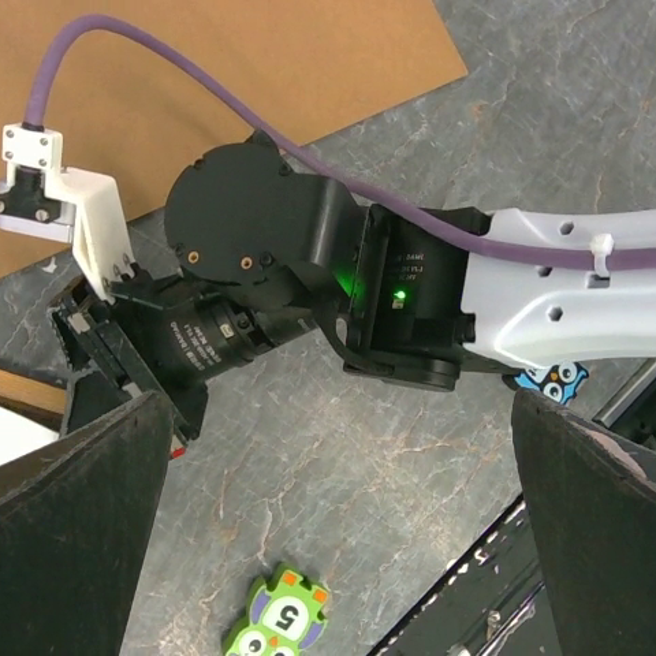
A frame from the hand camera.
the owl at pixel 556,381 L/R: right
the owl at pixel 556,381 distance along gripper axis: 18.6 cm
